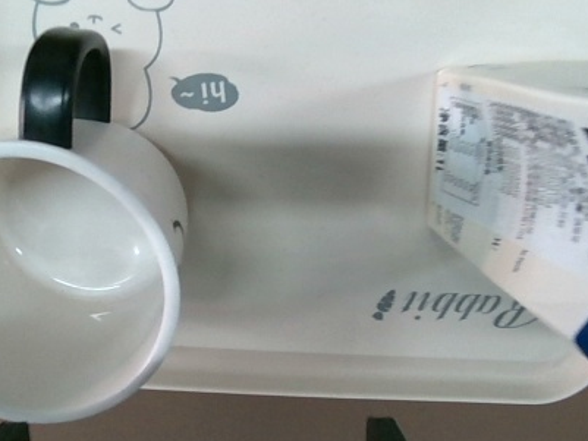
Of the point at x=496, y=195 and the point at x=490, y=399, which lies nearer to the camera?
The point at x=496, y=195.
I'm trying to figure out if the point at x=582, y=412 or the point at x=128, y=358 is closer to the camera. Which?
The point at x=128, y=358.
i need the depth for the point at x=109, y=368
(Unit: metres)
Approx. 0.203 metres.
